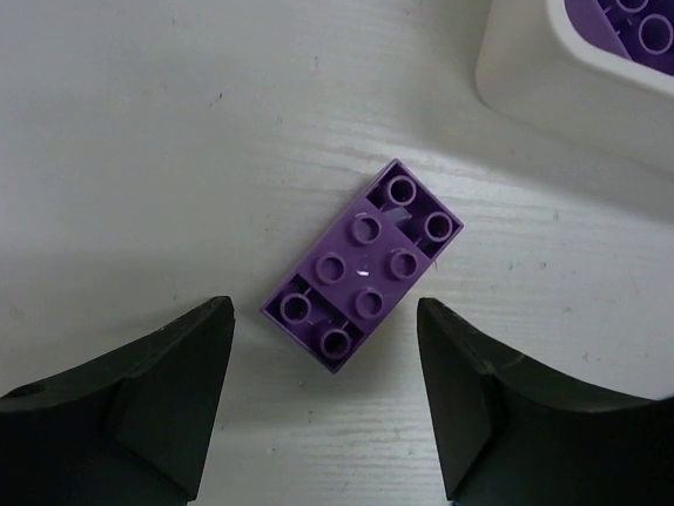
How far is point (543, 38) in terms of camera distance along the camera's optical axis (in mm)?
109

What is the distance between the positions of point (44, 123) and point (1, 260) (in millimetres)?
44

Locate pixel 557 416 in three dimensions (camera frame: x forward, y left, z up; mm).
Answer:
(55, -27, -20)

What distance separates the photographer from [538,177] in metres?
0.170

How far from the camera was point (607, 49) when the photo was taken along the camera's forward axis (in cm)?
14.7

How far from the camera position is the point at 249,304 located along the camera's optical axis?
0.155 meters

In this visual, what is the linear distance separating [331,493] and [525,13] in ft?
0.529

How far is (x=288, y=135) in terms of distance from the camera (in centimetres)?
15.6

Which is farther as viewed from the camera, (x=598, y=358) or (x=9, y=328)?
(x=598, y=358)

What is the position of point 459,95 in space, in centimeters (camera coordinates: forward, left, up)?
(16.4, -4.4, 5.7)

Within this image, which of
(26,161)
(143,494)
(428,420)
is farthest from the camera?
(428,420)

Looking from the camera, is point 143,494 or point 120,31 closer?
point 143,494

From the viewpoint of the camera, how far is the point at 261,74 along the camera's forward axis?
0.154 m

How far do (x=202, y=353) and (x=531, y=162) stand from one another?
13.3cm

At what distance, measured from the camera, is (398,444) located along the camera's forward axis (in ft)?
0.539

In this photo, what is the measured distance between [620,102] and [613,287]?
0.267 feet

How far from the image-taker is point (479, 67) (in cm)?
15.7

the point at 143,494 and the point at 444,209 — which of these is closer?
the point at 143,494

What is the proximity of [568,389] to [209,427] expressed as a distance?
9.3cm

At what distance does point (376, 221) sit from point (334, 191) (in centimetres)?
2.7

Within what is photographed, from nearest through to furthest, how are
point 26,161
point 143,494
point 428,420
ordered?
point 143,494 → point 26,161 → point 428,420

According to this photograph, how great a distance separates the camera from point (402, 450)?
164 mm

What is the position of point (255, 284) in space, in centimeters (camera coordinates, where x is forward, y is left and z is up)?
(15.5, 2.7, -1.1)
